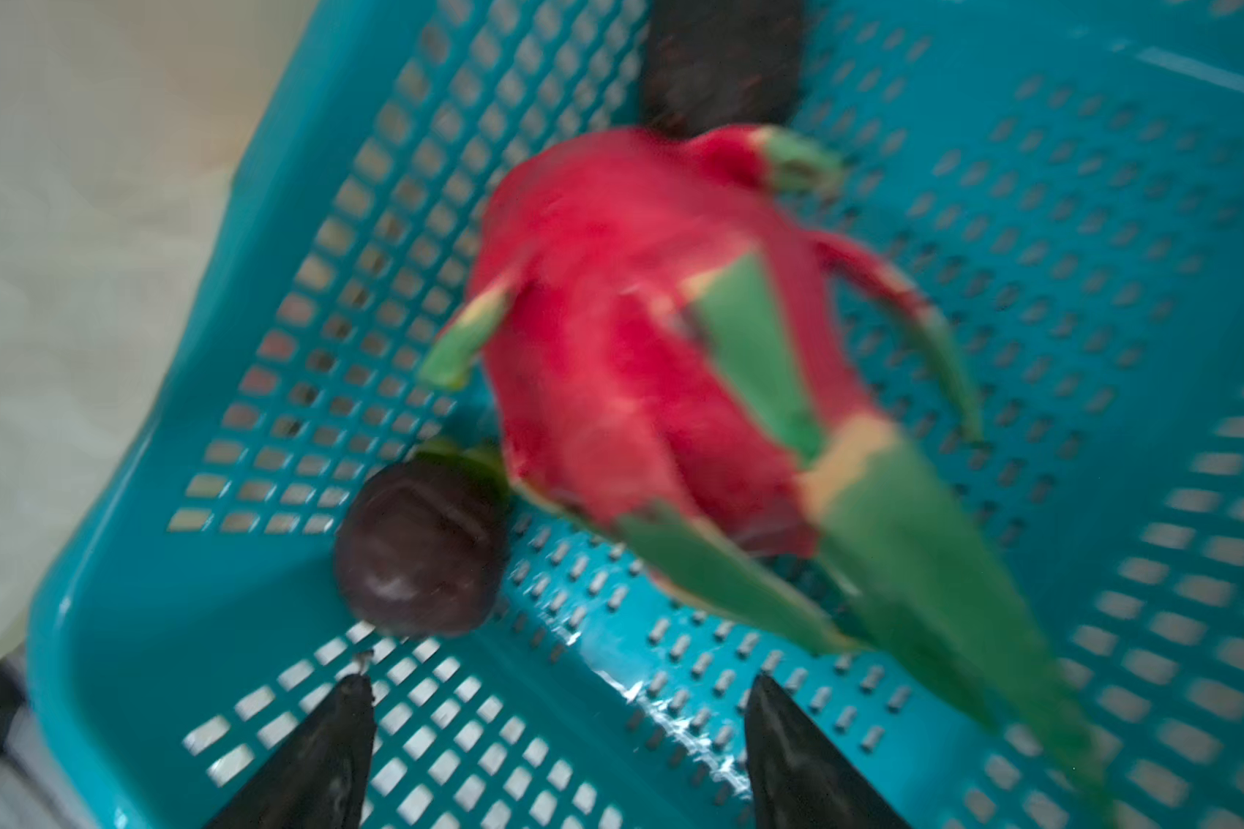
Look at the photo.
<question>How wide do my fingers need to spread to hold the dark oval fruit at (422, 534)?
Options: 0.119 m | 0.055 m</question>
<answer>0.055 m</answer>
